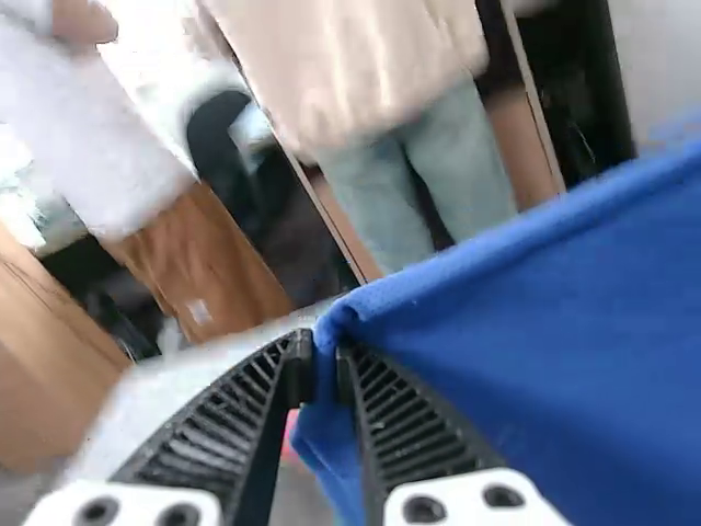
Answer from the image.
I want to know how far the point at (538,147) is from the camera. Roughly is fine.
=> The point at (538,147) sits about 104cm away.
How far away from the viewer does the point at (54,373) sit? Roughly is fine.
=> Close to 170cm.
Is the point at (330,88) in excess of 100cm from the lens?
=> No
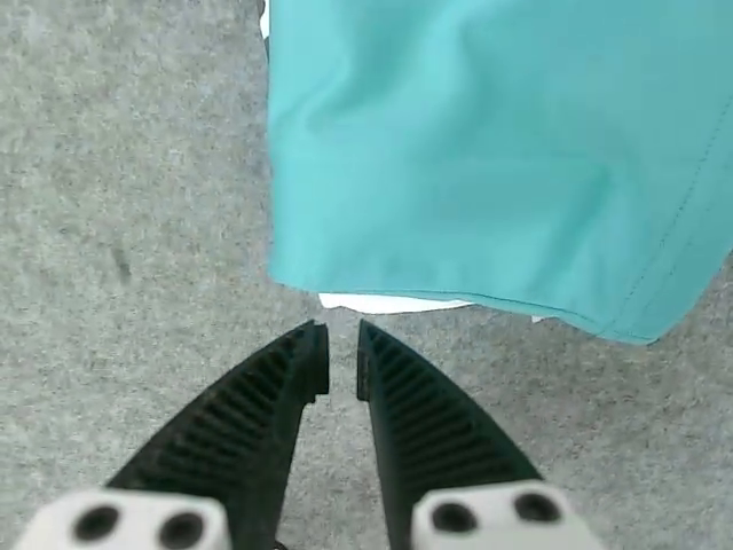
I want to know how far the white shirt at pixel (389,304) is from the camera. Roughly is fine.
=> The white shirt at pixel (389,304) sits about 19cm away.
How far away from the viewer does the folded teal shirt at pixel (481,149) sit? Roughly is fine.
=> Close to 17cm.
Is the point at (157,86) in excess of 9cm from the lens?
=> Yes
